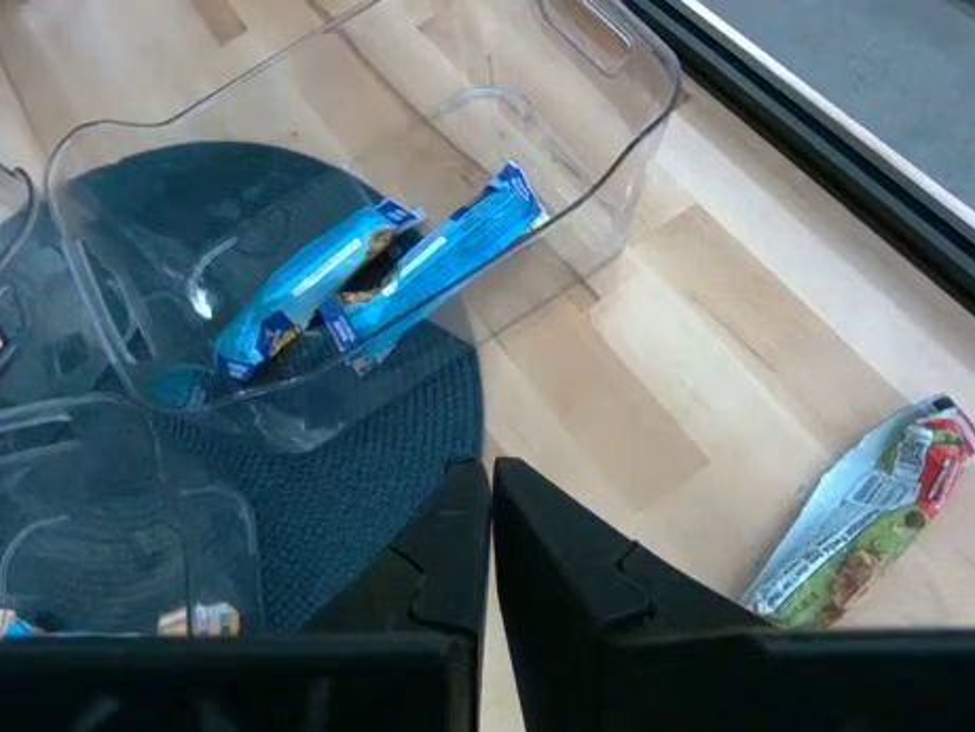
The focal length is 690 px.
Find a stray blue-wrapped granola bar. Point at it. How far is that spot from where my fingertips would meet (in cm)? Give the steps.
Where the fingertips would meet: at (502, 495), depth ≈ 10.9 cm
Stray blue-wrapped granola bar: at (328, 261), depth ≈ 36.0 cm
Forward = object depth - fingertip depth = 36.0 - 10.9 = 25.1 cm
Right of the fingertips ≈ -6.6 cm
Down from the fingertips ≈ -7.9 cm
Total distance = √(forward² + right² + down²) = √(25.1² + (-6.6)² + (-7.9)²) = 27.1 cm
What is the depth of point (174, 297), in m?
0.402
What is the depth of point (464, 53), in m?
0.433
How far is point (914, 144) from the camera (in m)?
1.256
